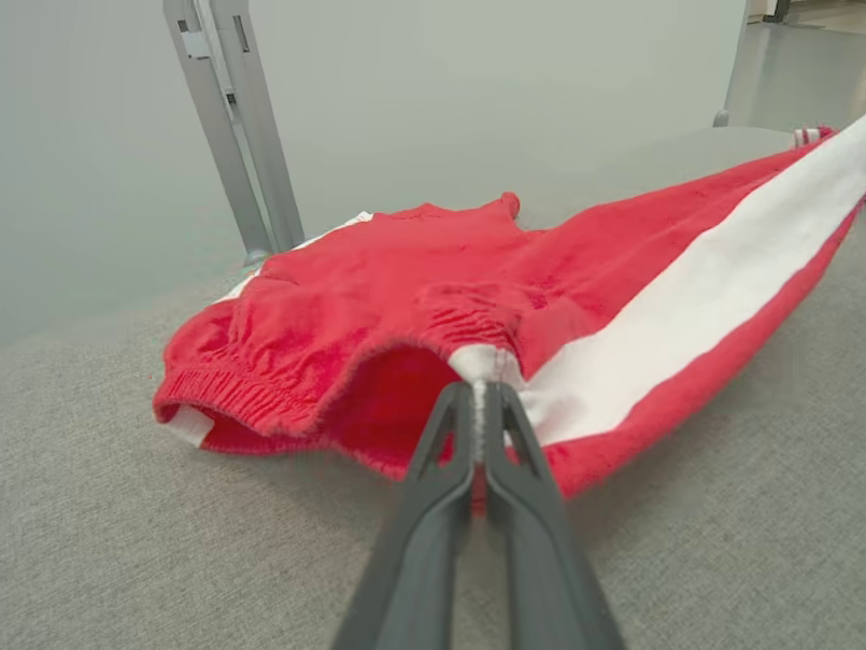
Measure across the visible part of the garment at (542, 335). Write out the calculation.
Physical span ≈ 28.7 cm
Edge pixels: (171, 428), (828, 264)
Span in the image = sqrt((828 - 171)^2 + (428 - 264)^2) = 677 px
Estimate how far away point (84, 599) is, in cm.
18.3
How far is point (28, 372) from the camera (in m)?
0.298
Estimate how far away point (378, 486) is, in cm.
21.4
